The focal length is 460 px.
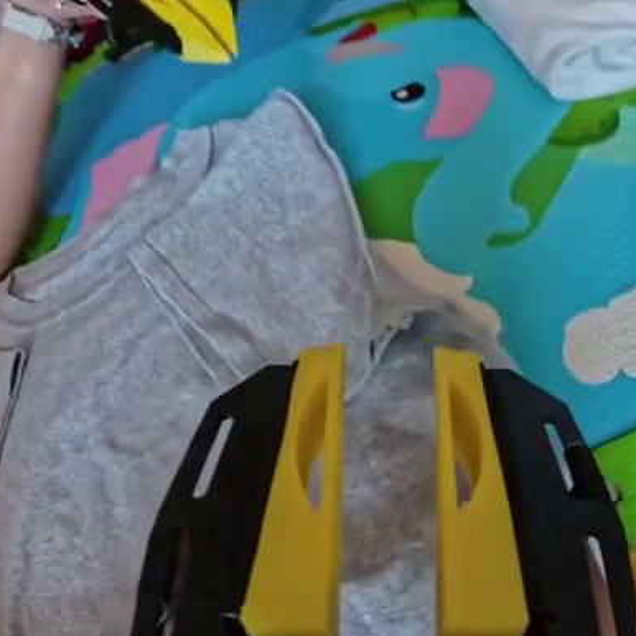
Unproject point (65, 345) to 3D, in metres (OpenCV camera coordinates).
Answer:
(-0.198, 0.018, 0.337)

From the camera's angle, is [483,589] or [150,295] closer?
[483,589]

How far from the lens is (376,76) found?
0.380m

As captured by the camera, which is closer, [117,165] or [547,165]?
[547,165]

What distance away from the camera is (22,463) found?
0.299 meters

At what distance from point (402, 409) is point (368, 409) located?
0.018m

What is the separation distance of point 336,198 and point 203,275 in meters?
0.105

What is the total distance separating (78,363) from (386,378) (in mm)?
228

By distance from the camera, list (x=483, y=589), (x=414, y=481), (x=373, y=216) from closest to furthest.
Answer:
(x=483, y=589)
(x=414, y=481)
(x=373, y=216)

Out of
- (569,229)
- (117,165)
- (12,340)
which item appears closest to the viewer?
(569,229)

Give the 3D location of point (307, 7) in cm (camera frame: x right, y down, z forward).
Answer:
(-2.2, -36.1, 48.2)

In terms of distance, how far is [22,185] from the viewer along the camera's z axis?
39.6 centimetres

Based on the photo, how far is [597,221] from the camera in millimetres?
250

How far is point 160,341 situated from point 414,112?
253mm

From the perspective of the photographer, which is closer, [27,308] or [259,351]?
[259,351]

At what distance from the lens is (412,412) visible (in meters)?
0.225

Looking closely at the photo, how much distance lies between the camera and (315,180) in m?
0.327

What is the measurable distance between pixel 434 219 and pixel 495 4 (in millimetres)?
216

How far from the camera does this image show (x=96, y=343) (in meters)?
0.324

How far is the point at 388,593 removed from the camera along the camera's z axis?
0.186 m

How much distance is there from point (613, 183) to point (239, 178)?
270 mm

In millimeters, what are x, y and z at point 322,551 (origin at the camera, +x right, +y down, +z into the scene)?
(0, 36, 67)

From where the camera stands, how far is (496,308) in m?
0.246
